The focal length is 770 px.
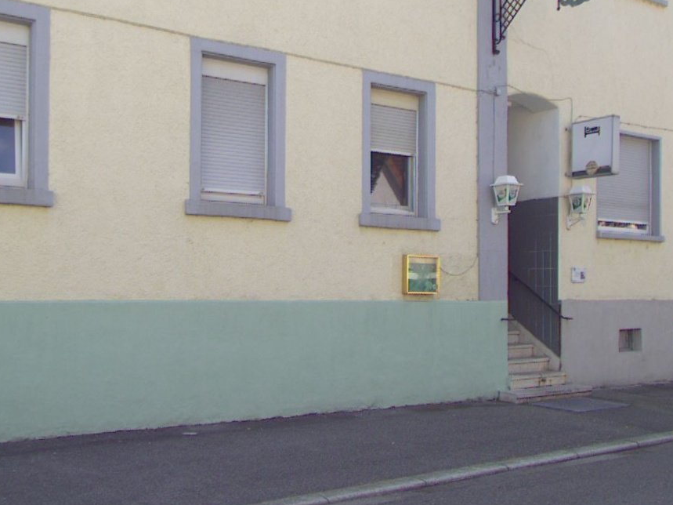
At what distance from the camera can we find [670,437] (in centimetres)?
849

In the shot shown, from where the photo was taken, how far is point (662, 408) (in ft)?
32.1

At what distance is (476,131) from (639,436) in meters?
4.24

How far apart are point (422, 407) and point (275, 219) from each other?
9.16 ft

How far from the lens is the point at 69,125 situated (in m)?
7.11

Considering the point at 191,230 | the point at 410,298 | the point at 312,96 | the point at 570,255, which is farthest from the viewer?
the point at 570,255

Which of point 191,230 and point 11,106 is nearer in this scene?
point 11,106

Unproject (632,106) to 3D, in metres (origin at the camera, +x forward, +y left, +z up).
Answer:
(12.88, -4.58, 2.19)

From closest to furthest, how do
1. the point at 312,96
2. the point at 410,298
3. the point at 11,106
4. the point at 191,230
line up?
the point at 11,106, the point at 191,230, the point at 312,96, the point at 410,298

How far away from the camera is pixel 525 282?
465 inches

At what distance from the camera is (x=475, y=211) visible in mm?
10528

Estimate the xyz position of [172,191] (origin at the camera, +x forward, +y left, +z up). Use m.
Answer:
(7.81, 1.69, 0.60)

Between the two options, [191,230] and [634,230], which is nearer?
[191,230]

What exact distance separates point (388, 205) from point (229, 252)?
8.24 feet

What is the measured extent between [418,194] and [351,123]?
54.1 inches

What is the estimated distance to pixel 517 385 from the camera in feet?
34.1

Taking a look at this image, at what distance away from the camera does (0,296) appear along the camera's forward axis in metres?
6.66

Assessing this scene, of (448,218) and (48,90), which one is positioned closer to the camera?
(48,90)

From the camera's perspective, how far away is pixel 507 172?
412 inches

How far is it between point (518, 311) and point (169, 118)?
645 centimetres

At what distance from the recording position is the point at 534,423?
8.55 metres

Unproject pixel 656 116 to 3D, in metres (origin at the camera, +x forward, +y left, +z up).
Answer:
(13.29, -5.10, 2.09)

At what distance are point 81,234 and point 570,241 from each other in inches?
295
